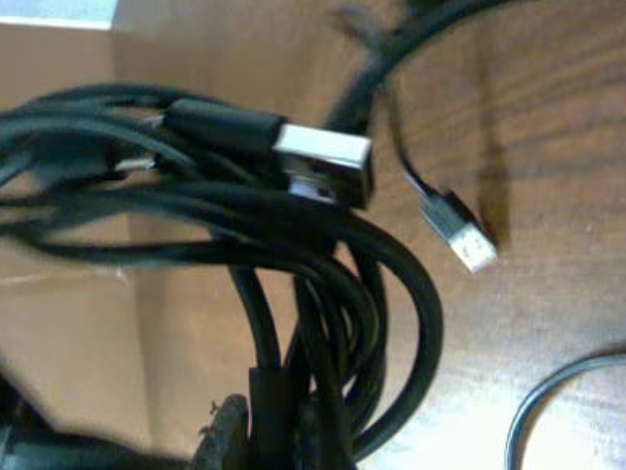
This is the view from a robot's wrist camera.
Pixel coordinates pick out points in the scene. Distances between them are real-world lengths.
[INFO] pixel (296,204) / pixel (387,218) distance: 14.7 cm
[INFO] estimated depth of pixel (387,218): 24.6 cm
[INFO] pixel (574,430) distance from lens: 17.1 cm
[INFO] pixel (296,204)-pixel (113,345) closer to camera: pixel (296,204)
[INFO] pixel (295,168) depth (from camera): 10.5 cm
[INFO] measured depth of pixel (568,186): 16.5 cm
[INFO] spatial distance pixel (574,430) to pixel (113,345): 78.5 cm
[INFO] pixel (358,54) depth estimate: 25.5 cm
